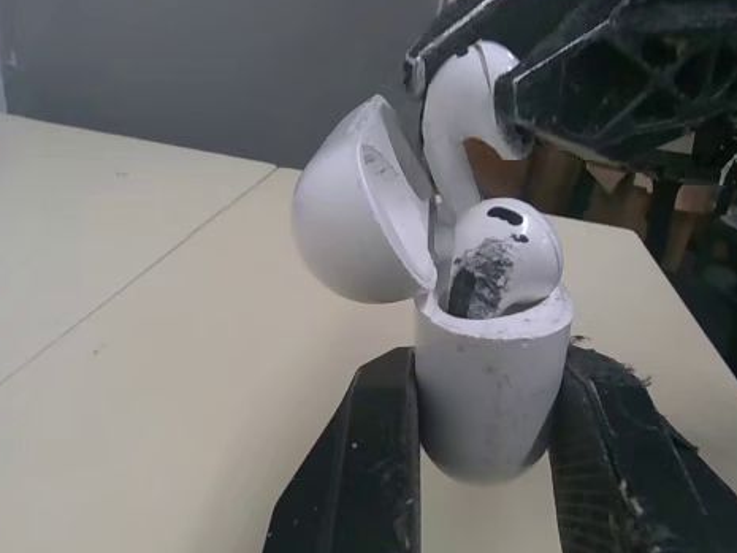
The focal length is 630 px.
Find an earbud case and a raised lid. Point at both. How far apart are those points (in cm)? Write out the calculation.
Earbud case: pixel (495, 409), depth ~ 7.7 cm
Raised lid: pixel (355, 209), depth ~ 7.5 cm
Difference in the image plane ~ 2.9 cm
Depth difference = 7.7 - 7.5 = 0.2 cm
Distance = sqrt(difference in the image plane**2 + depth difference**2) = sqrt(2.9**2 + 0.2**2) = 2.9 cm
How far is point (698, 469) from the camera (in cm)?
6.5
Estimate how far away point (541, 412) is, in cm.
7.9
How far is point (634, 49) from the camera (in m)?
0.09
